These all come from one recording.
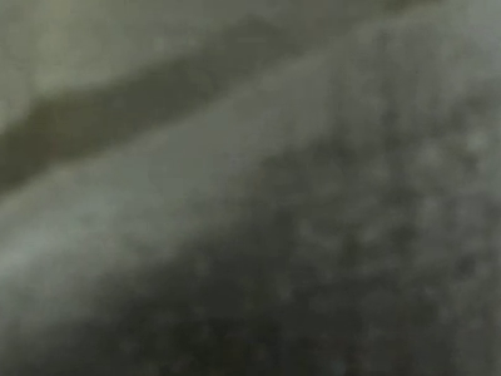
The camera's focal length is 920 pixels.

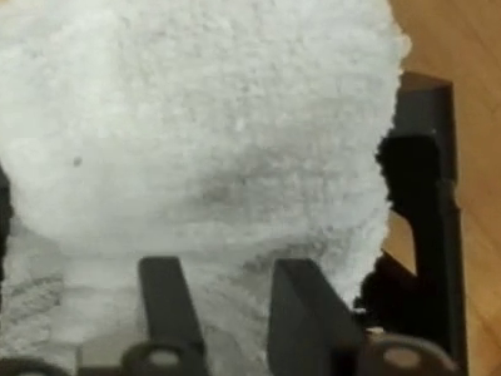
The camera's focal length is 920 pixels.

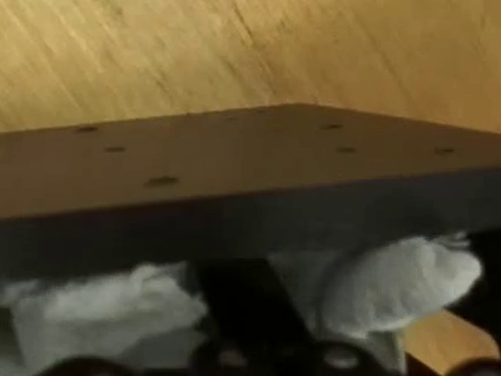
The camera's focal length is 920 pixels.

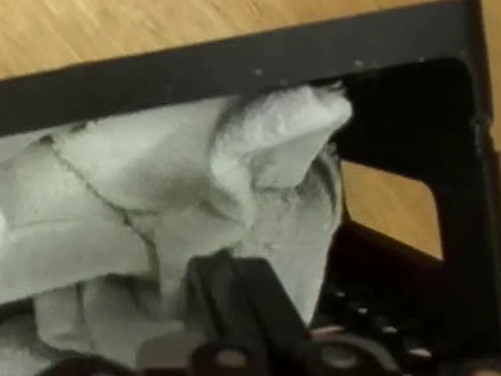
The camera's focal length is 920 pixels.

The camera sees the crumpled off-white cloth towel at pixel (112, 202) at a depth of 18.6 centimeters.
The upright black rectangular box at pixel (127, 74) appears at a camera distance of 16.3 centimeters.
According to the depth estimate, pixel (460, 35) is 17.5 centimeters from the camera.
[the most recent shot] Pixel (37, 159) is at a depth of 18.3 centimeters.
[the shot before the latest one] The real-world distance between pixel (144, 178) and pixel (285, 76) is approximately 12.9 centimeters.
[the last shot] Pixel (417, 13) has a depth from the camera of 17.2 centimeters.
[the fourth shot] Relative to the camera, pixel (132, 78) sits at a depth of 16.3 centimeters.
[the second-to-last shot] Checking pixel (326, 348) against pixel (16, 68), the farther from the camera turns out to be pixel (16, 68).
